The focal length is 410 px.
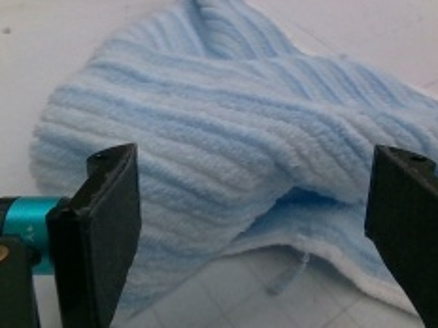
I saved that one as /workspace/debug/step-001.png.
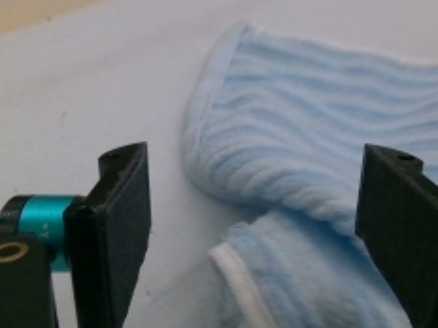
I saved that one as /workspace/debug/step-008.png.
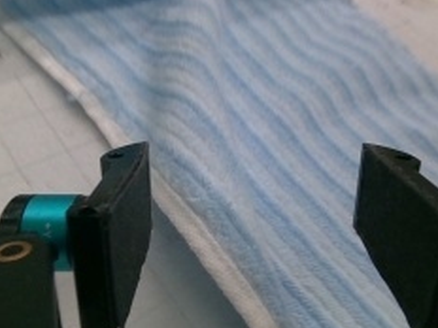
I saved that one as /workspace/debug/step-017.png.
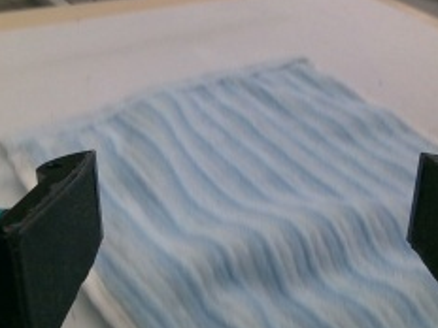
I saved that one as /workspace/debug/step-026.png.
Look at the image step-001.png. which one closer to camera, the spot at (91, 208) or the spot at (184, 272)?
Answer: Comparing the spot at (91, 208) with the spot at (184, 272), the nearer to the camera is the spot at (91, 208).
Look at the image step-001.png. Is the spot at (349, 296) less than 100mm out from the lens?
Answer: Nope.
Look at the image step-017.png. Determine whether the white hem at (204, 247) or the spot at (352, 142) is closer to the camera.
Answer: When the white hem at (204, 247) and the spot at (352, 142) are compared by distance to the camera, the closer is the white hem at (204, 247).
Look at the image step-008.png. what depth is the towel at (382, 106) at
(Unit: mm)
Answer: The range from the camera to the towel at (382, 106) is 250mm.
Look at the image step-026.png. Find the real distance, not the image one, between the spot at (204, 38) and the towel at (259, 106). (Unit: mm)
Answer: The spot at (204, 38) and the towel at (259, 106) sit about 109mm from each other.
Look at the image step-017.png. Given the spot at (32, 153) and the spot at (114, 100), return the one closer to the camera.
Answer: Between the spot at (32, 153) and the spot at (114, 100), the one that comes first in depth is the spot at (32, 153).
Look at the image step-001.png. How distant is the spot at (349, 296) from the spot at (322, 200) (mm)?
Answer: From the spot at (322, 200) to the spot at (349, 296) it is 41mm.
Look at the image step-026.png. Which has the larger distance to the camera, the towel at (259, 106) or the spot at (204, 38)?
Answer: Of the towel at (259, 106) and the spot at (204, 38), the one with the larger depth is the spot at (204, 38).
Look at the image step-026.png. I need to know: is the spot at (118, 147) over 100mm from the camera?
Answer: Yep.
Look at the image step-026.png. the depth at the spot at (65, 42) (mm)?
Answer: Looking through the camera, the spot at (65, 42) is about 326mm away.
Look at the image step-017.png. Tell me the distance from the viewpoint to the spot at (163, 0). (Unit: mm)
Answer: The picture puts the spot at (163, 0) at a depth of 249mm.
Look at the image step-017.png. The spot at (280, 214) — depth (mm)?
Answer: The scene depth at the spot at (280, 214) is 174mm.
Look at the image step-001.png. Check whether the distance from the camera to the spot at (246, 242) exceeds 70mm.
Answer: Yep.
